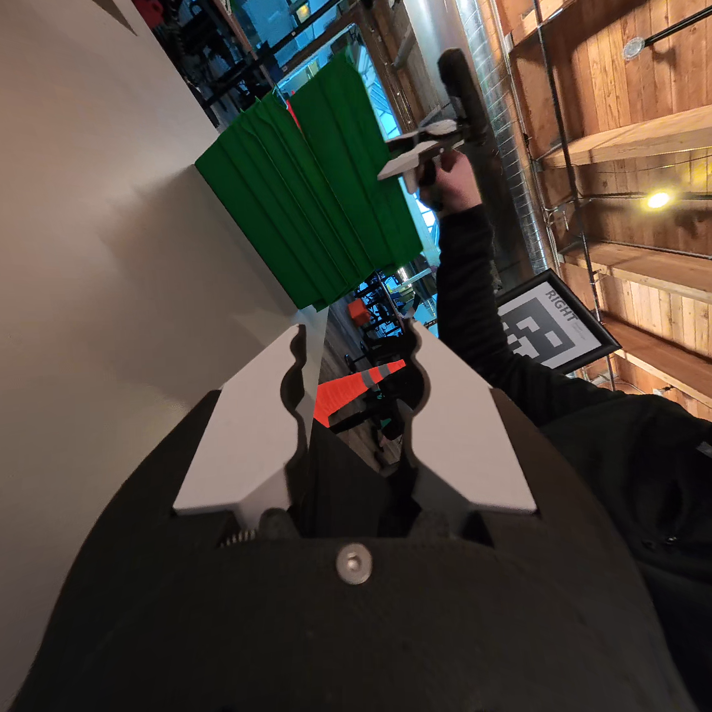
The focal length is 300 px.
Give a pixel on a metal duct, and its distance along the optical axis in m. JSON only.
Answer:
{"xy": [489, 96], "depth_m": 3.155}

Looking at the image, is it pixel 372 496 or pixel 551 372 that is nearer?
pixel 372 496

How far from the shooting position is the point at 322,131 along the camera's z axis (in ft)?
1.364

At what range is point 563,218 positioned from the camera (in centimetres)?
391.6

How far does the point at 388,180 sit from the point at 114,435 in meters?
0.454

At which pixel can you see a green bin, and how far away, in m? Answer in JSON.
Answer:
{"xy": [262, 216], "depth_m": 0.468}

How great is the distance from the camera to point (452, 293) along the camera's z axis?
55.4 centimetres

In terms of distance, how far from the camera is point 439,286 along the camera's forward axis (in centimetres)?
56.8

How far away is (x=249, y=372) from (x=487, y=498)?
0.252ft

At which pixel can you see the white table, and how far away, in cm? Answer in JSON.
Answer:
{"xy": [96, 231], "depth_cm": 21.7}

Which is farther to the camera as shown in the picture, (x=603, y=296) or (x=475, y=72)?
(x=603, y=296)

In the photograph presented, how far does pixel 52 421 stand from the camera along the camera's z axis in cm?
14.0

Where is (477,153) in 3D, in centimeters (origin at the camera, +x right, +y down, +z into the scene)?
(157.3, -261.7, 385.7)

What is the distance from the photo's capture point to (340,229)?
0.476 m

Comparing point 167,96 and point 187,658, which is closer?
point 187,658

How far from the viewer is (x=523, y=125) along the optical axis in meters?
3.530

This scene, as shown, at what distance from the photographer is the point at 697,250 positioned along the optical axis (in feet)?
9.155

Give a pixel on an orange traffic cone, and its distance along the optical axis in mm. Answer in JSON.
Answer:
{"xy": [354, 389], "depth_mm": 1939}

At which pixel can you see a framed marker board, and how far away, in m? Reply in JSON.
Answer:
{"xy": [551, 327], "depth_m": 0.727}

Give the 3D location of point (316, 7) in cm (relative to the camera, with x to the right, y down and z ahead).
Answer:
(-66.7, -583.1, 500.0)

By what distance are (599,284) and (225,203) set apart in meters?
5.224

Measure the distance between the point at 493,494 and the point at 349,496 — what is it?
354mm
